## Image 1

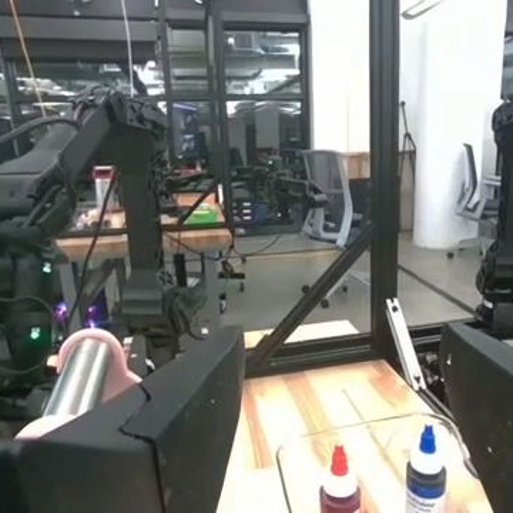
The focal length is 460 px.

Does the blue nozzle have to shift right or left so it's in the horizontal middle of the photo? left
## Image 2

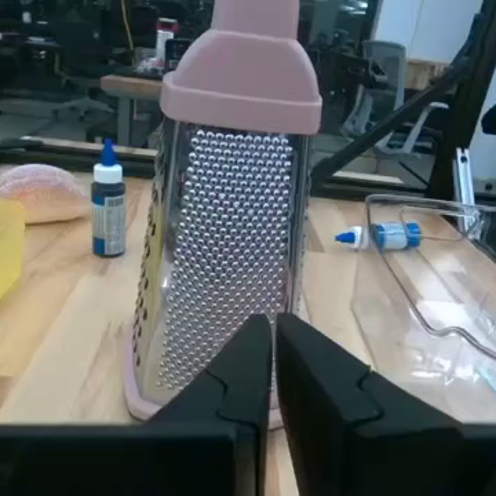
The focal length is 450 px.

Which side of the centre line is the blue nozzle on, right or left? left
